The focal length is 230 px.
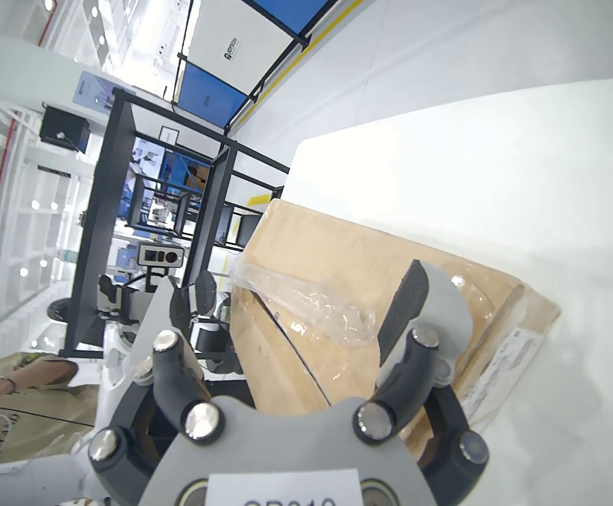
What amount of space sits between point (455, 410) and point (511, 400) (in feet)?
0.71

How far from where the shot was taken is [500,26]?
0.81m

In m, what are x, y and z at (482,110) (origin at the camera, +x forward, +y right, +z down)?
(0.278, 0.235, -0.185)

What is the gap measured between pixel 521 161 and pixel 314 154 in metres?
0.46

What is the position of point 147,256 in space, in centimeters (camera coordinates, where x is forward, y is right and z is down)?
(35.5, -23.4, 0.3)

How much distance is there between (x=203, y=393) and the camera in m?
0.07

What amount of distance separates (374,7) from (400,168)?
1986 mm

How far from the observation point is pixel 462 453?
6.1cm

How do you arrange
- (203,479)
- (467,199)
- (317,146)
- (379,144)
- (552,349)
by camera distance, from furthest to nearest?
(317,146)
(379,144)
(467,199)
(552,349)
(203,479)

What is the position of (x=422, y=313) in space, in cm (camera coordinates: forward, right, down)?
(7.6, 4.0, 2.0)

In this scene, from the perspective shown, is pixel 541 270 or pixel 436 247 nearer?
pixel 541 270

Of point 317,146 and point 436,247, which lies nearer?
point 436,247

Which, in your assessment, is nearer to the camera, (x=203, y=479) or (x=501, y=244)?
(x=203, y=479)

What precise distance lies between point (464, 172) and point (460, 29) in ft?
4.13

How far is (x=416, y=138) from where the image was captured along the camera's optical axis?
0.36 meters

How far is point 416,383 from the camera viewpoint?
2.56 inches

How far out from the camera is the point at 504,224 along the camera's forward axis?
0.24m

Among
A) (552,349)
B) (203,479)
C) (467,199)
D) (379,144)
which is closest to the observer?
(203,479)

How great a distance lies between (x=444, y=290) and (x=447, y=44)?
150.7 centimetres

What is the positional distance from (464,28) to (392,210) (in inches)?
49.68

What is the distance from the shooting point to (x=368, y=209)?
16.38 inches

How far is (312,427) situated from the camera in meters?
0.06

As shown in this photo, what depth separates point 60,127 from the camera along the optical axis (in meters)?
2.59
